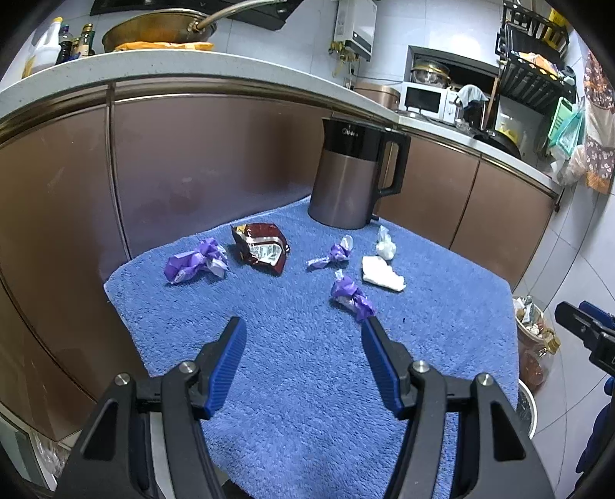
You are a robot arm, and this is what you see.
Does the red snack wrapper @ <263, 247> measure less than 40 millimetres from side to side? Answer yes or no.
No.
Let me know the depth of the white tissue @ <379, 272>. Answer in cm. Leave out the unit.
37.0
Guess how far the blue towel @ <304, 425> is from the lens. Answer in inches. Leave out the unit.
6.8
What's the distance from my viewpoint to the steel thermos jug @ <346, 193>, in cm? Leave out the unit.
48.6
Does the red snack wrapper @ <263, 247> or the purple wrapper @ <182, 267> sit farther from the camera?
red snack wrapper
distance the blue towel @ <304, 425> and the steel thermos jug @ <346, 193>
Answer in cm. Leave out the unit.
43.5
